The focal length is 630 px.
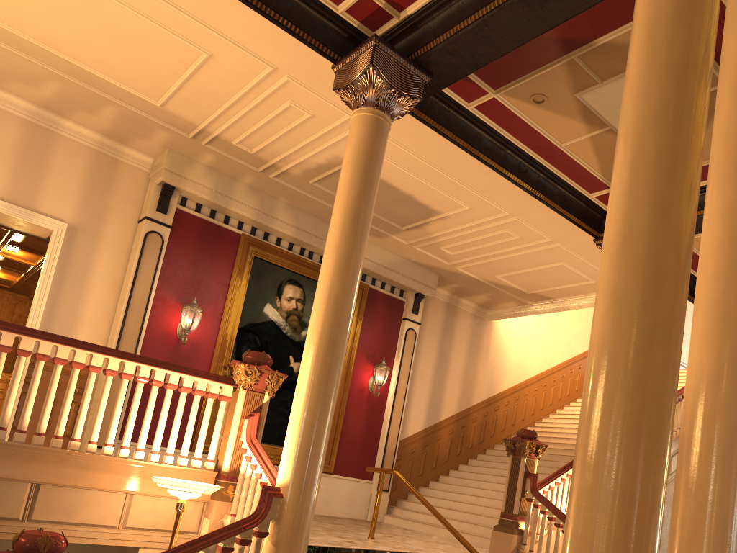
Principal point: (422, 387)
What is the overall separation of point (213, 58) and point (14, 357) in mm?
8802

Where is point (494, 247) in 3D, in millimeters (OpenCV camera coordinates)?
(1229, -2325, 10343)

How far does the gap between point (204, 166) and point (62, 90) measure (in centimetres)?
193

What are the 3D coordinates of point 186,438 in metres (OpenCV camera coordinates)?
(-2.10, 0.46, 5.71)

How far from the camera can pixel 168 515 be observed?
221 inches

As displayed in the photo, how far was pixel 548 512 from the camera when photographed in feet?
27.5

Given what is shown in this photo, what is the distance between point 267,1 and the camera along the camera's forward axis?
523 cm

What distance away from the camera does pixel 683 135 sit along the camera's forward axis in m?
2.46

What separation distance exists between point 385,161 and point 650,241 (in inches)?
252

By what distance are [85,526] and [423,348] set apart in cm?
823

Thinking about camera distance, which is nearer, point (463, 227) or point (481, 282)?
point (463, 227)

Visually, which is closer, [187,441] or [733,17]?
[733,17]

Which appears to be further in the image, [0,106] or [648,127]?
[0,106]

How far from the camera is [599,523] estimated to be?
2.25 meters

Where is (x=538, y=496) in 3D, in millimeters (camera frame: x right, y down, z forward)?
(1664, 1473, 8503)

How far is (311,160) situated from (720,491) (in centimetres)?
724

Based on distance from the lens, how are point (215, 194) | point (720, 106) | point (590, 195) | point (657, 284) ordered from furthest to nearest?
point (215, 194), point (590, 195), point (720, 106), point (657, 284)

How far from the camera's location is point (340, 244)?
5248 mm

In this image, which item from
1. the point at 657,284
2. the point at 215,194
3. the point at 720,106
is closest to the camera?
the point at 657,284

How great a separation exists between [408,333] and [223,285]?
3674mm

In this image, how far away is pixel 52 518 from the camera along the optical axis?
16.4 feet

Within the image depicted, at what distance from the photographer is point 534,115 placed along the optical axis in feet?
21.3

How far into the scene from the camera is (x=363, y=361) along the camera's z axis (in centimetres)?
1139
